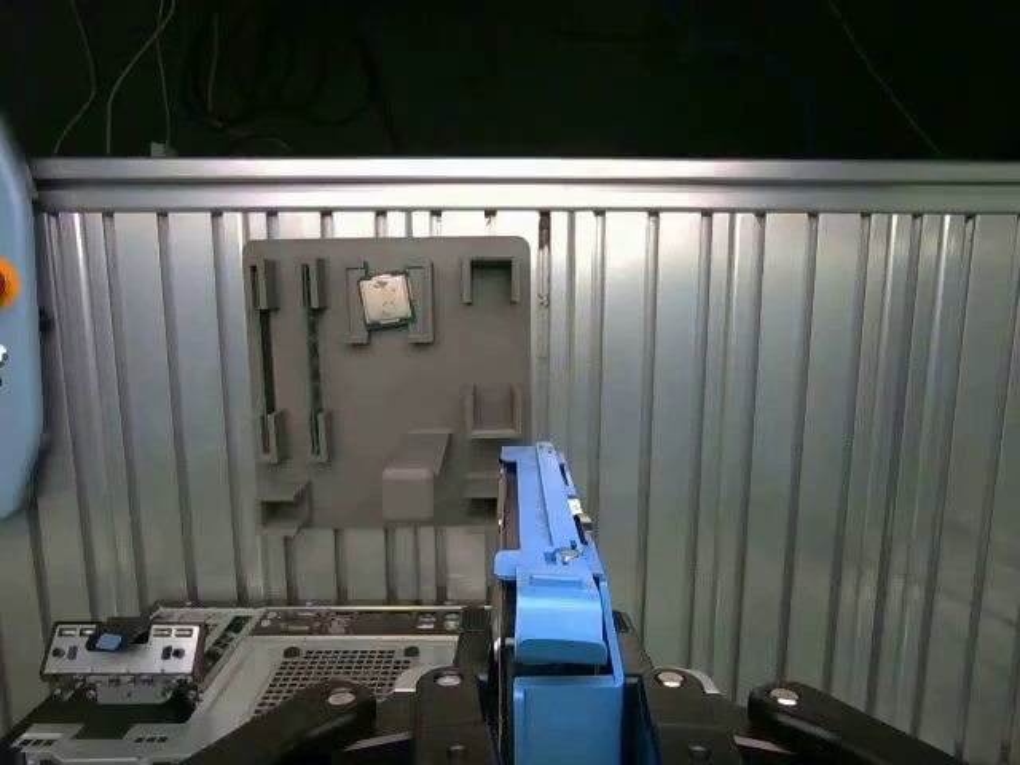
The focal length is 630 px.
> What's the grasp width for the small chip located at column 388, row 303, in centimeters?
3.4 centimeters
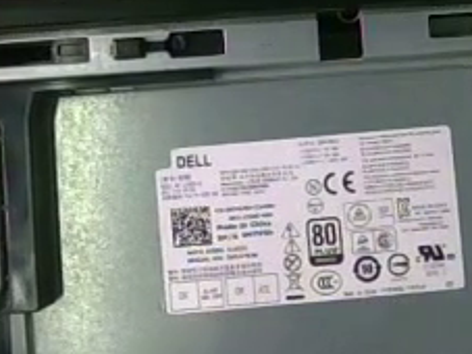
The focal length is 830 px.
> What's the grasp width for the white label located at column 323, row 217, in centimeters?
4.2 centimeters
